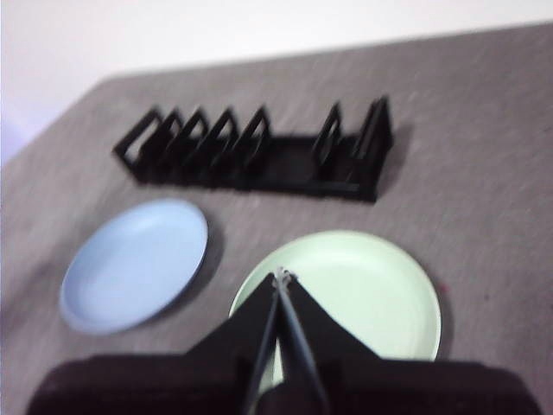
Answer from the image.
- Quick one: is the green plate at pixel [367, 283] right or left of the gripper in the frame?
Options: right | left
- right
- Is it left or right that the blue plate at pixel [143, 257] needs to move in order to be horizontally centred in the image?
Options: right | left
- right
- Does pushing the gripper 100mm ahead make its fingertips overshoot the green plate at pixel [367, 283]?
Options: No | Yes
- No
